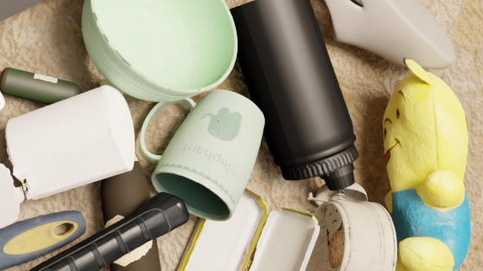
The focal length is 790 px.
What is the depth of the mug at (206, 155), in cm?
74.1
